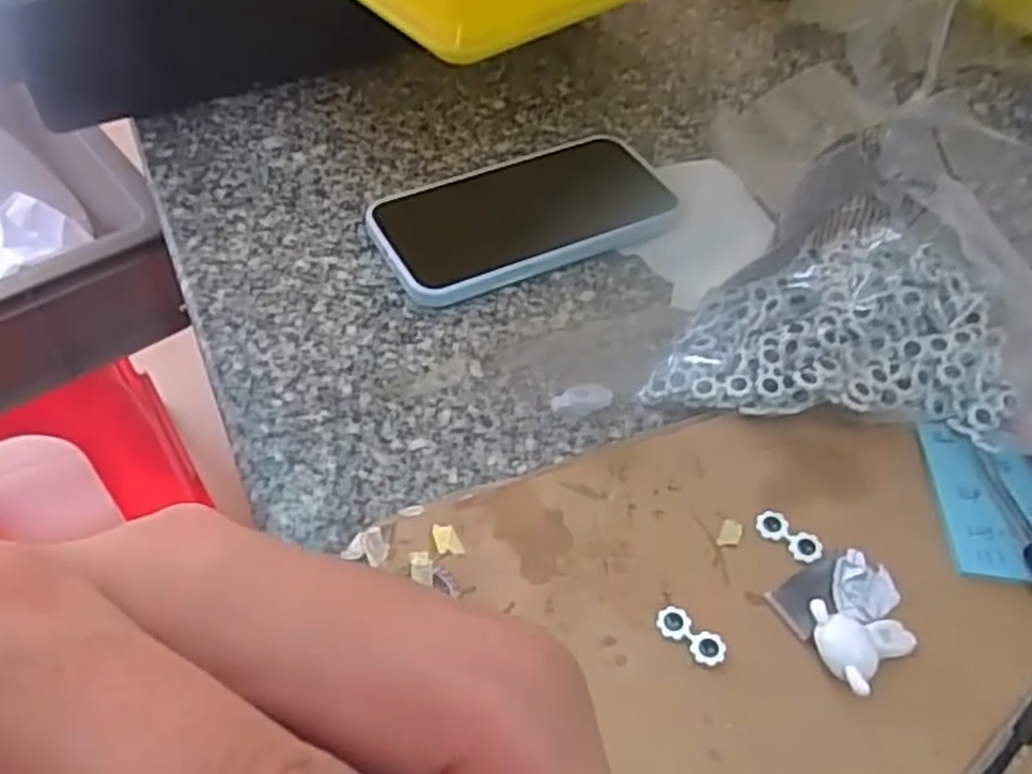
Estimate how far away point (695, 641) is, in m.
0.309
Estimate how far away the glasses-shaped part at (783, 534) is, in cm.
33.9
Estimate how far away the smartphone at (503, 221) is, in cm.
46.4
